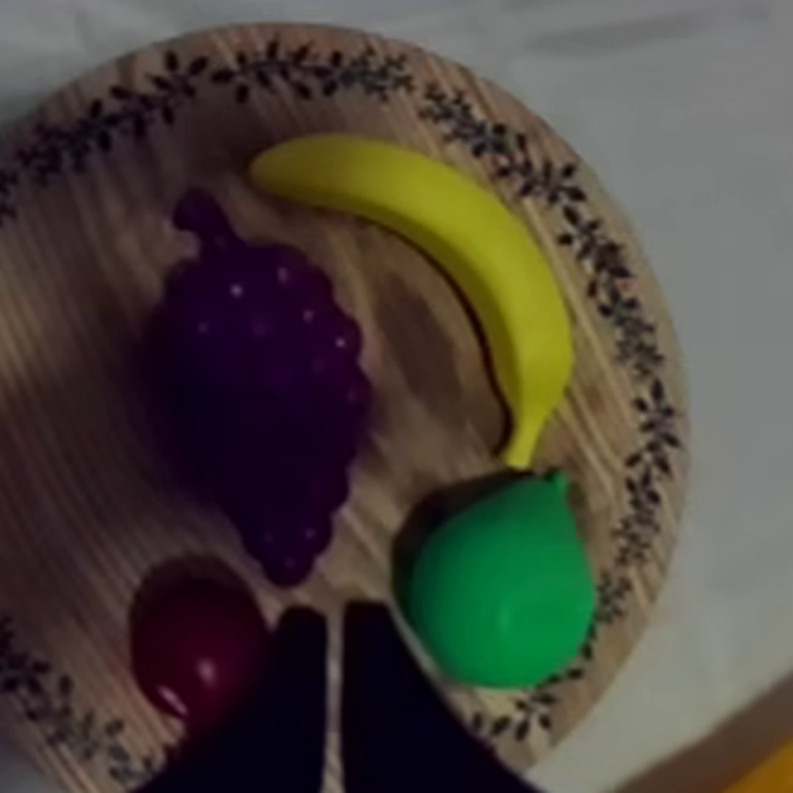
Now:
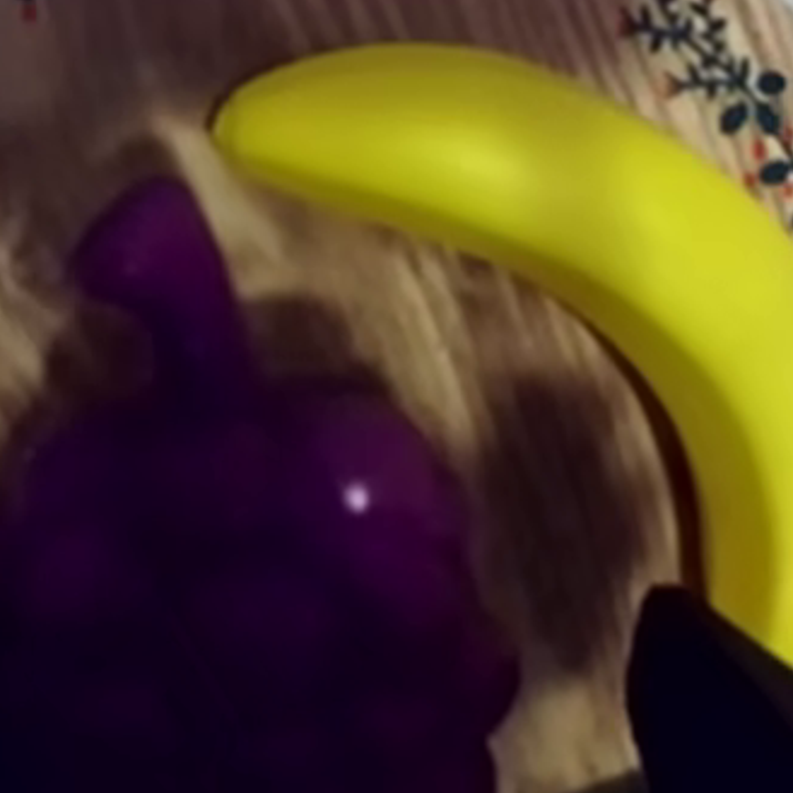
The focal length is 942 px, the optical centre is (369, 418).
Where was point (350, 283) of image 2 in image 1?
[308, 234]
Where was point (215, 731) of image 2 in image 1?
[262, 361]
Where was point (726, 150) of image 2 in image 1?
[477, 165]
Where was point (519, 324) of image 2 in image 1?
[384, 250]
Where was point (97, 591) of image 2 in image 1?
[219, 317]
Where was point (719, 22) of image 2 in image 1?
[467, 106]
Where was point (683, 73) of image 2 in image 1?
[450, 132]
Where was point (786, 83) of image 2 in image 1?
[507, 128]
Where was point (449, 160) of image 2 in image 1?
[336, 173]
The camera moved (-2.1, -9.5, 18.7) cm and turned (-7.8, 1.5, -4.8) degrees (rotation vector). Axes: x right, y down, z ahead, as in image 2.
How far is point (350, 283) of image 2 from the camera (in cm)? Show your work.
Same point in image 1: (308, 234)
Lens distortion: small
Corrected for the turn = (308, 234) rotated by (7.8, -1.5, 4.8) degrees = (302, 90)
Parallax in y = 90 - 283 = -193 px
Pixels from centre = 90 - 418 = -328 px
Depth = (focal length × move down - pixels from centre × move ahead) / parallax = (942 × (-9.5) - (-328) × 18.7) / (-193) = (-8949 - (-6133.6)) / (-193) = -2815.4 / (-193) = 14.6 cm
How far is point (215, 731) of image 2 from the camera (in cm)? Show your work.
Same point in image 1: (262, 361)
Lens distortion: too large to triangulate
Estimated depth ≈ 9.9 cm
